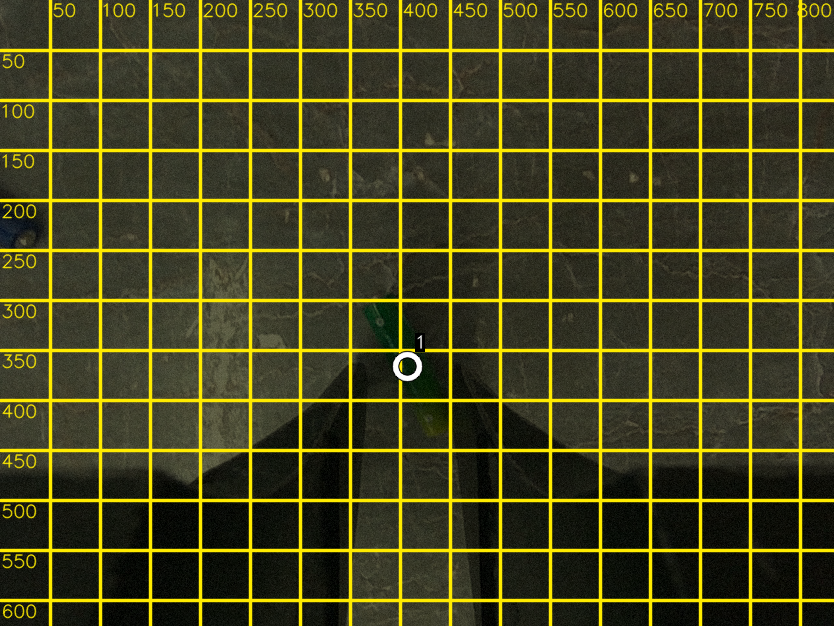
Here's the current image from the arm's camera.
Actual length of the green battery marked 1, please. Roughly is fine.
45mm
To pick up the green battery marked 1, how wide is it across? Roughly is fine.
10mm
